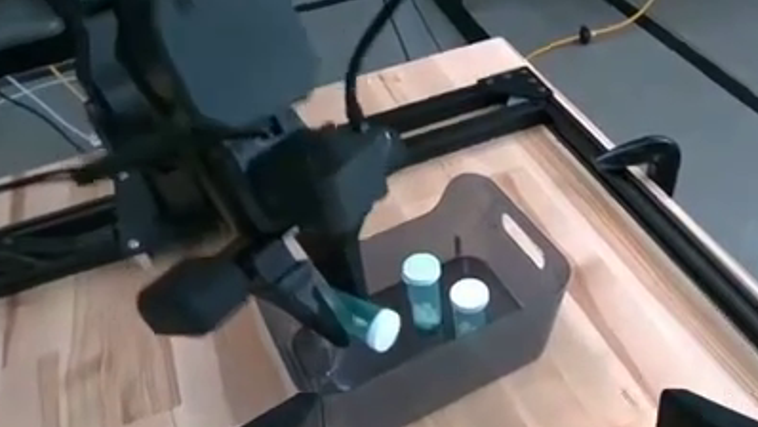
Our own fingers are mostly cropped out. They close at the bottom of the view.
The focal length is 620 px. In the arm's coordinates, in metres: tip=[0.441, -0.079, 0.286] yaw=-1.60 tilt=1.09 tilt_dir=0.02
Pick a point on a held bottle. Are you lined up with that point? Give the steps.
Held bottle: at (357, 323)
Spot straight below the gripper: below the picture
Error right in the picture ≈ -0.074 m
Error up in the picture ≈ 0.169 m
Picture right, in the arm's axes = (cos(yaw), sin(yaw)) = (cos(-1.60), sin(-1.60)) = (-0.029, -1.000)
Picture up, in the arm's axes = (-sin(yaw), cos(yaw)) = (1.000, -0.029)
Move = error right × picture right + error up × picture up = -0.074 × (-0.029, -1.000) + 0.169 × (1.000, -0.029) = (0.171, 0.069) m
Goal = tip + move = (0.441, -0.079) + (0.171, 0.069) = (0.612, -0.010) m
Length of the move = √(0.171² + 0.069²) = 0.184 m
Lined up (within 0.02 m)? 0.184 ≥ 0.02, so no
